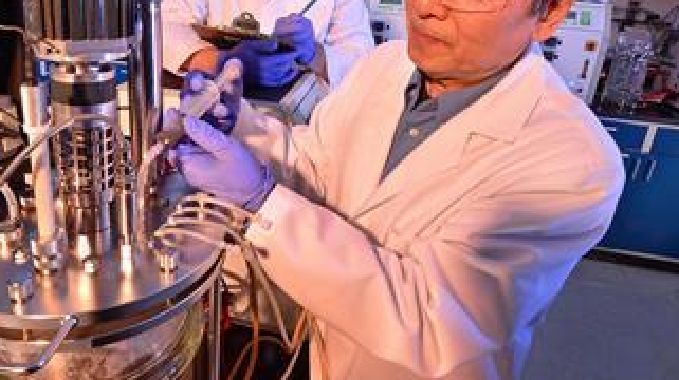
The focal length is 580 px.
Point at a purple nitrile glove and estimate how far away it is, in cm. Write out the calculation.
Position in the image: (221, 165)
Edge pixels: (172, 115), (265, 199)
Apparent span = sqrt((265 - 172)^2 + (199 - 115)^2) = 125 px
True span ≈ 13.5 cm
Depth = focal length * true span / apparent span = 580 * 13.5 / 125 = 62.6 cm
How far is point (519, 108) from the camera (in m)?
0.76
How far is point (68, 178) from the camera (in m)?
0.49
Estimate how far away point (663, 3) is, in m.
2.44
